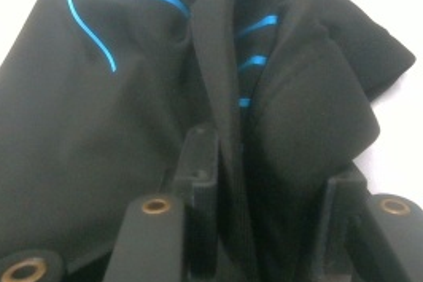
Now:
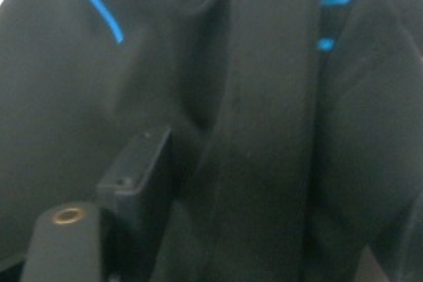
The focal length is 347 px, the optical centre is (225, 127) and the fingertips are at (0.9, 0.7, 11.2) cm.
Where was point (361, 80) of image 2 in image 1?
[286, 86]
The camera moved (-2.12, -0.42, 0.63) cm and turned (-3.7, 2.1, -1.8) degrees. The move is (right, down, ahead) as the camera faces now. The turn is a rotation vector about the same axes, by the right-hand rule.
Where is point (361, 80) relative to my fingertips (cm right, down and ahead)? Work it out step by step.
Same point in image 1: (286, 86)
Lens distortion: small
With the camera's turn undone = (286, 86) rotated by (3.7, -2.1, 1.8) degrees = (275, 65)
Shift in x = 275 − 361 = -86 px
Pixels from centre = 275 − 225 = 50 px
Depth = (focal length × move right − pixels from centre × move ahead) ÷ shift = (347 × (-2.12) − 50 × 0.63) ÷ (-86) = (-735.64 − 31.5) ÷ (-86) = -767.14 ÷ (-86) = 8.9 cm
Right of the camera = (x − centre x) × depth ÷ focal length = (361 − 225) × 8.9 ÷ 347 = 3.5 cm
Down from the camera = (y − centre y) × depth ÷ focal length = (80 − 127) × 8.9 ÷ 347 = -1.2 cm
Offset = (right, down, depth) − fingertips = (3.5, -1.2, 8.9) − (0.9, 0.7, 11.2) = (2.6, -1.9, -2.3) cm
Is that point where the fingertips would close? no
